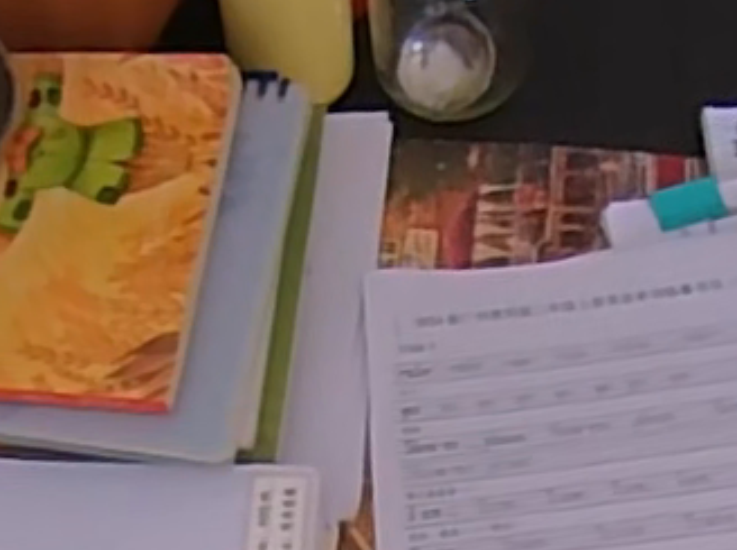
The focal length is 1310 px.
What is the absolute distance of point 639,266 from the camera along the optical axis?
1.907ft

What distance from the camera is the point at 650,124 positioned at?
2.127 feet

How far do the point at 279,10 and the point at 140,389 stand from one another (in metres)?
0.197

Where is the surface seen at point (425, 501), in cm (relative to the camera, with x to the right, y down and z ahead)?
(2.3, 9.2, 53.4)

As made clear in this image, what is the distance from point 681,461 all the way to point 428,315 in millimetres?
128

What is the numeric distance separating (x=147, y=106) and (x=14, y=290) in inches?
3.97

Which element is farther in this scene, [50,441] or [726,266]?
[726,266]

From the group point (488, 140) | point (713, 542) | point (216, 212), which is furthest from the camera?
point (488, 140)

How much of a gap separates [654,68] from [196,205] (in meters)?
0.266

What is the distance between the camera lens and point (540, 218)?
0.614 m

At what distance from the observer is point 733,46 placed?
0.673m

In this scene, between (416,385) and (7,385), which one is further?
(416,385)

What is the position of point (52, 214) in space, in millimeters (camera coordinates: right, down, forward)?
(-133, -26, 548)

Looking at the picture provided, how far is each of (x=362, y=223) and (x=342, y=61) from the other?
0.286ft

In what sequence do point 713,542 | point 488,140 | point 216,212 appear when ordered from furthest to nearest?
point 488,140
point 216,212
point 713,542

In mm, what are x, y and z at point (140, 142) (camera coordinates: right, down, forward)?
(-98, -57, 561)

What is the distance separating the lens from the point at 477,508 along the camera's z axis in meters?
0.529

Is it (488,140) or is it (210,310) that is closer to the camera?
(210,310)

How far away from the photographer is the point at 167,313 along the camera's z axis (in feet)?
1.699

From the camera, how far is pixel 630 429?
0.534 m

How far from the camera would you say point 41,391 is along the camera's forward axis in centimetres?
50.6

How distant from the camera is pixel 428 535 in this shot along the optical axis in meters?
0.526
